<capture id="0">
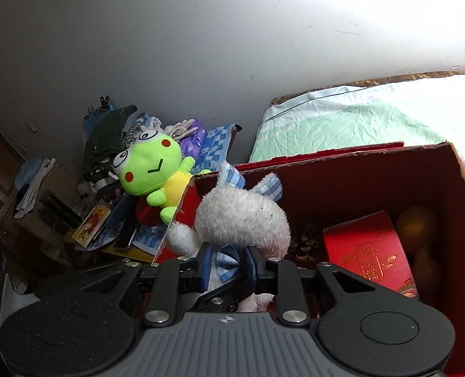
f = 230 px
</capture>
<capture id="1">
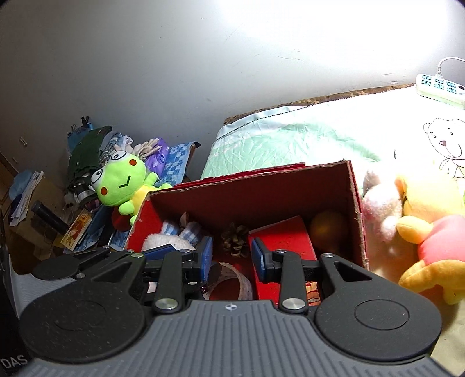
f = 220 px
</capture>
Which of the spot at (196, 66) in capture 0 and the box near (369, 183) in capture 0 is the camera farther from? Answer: the spot at (196, 66) in capture 0
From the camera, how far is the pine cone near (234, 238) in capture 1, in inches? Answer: I'd say 12.2 in.
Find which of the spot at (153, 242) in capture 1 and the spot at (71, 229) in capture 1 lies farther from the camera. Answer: The spot at (71, 229) in capture 1 is the more distant one.
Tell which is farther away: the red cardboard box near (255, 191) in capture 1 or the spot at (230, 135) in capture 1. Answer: The spot at (230, 135) in capture 1 is further.
